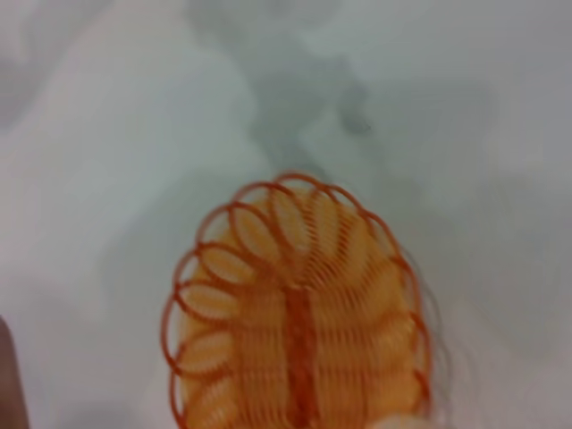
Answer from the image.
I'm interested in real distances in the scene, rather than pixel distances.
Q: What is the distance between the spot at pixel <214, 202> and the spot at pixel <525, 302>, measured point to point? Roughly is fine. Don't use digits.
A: Eight inches.
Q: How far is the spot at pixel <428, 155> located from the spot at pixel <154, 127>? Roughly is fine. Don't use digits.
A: Eight inches.
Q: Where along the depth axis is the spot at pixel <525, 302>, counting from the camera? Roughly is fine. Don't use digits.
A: Thirteen inches.
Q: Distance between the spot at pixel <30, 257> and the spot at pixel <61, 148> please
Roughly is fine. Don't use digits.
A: Four inches.
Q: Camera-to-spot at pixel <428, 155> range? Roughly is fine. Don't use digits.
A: Fifteen inches.
